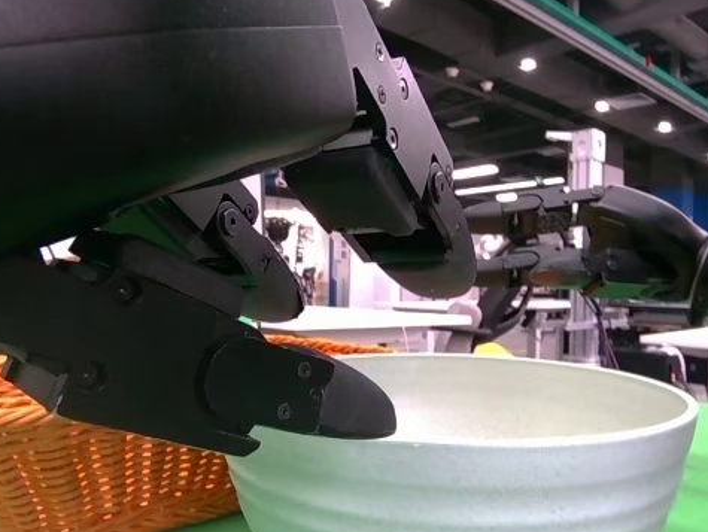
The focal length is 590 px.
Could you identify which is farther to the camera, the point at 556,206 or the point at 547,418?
the point at 556,206

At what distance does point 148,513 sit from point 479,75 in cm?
645.5

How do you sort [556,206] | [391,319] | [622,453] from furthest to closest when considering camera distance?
[391,319] > [556,206] > [622,453]

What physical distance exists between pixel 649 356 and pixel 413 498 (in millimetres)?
3242

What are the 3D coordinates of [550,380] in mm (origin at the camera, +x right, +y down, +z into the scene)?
(114, 66, 333)

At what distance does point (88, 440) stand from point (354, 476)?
0.157 metres

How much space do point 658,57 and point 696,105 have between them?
2.240 ft

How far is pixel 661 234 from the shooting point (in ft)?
1.472

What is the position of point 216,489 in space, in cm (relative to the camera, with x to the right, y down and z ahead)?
(-7.9, 12.9, 33.2)

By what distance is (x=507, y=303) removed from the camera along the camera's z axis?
2063 mm

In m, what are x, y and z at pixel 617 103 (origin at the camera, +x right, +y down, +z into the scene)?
(2.928, -1.801, 6.467)

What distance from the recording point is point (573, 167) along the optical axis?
2.849 meters

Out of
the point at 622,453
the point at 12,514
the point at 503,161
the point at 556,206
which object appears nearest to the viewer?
the point at 622,453

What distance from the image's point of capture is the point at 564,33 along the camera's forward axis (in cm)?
500.4

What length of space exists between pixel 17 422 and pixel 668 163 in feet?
25.172

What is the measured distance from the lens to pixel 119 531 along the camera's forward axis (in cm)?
29.7

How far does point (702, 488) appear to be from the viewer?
39.8cm

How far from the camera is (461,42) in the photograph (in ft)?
17.874

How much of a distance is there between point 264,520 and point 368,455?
0.052m

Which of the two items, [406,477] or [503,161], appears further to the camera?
[503,161]

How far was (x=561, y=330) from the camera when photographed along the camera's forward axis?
123.14 inches

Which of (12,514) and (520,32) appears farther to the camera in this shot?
(520,32)

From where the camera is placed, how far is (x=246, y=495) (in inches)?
8.05
